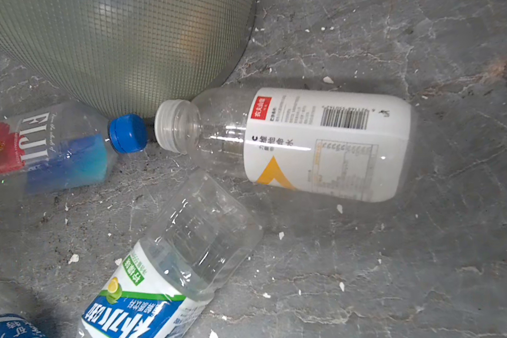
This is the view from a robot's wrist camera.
Would a rightward swipe starting at the white-label bottle near (328, 142), as seen by the camera, head toward the red-flower-label bottle near (35, 152)?
(A) yes
(B) no
=> (B)
In Hebrew reading order, which of the red-flower-label bottle near (35, 152) or the green-and-blue-label bottle near (155, 300) would be read last?
(A) the red-flower-label bottle
(B) the green-and-blue-label bottle
=> (A)
If you counted objects on each side of the photo's vertical midline, which side's count, right or left, would leave out the green-and-blue-label bottle near (155, 300)?
(A) right
(B) left
=> (A)
